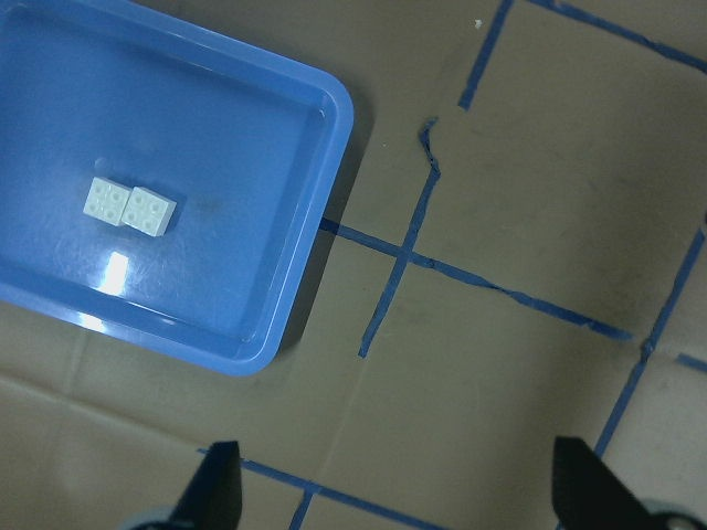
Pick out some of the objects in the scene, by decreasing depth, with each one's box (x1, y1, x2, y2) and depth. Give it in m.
1. blue plastic tray: [0, 0, 352, 374], 0.442 m
2. white toy brick: [122, 188, 176, 236], 0.433 m
3. white toy brick: [83, 177, 131, 226], 0.432 m

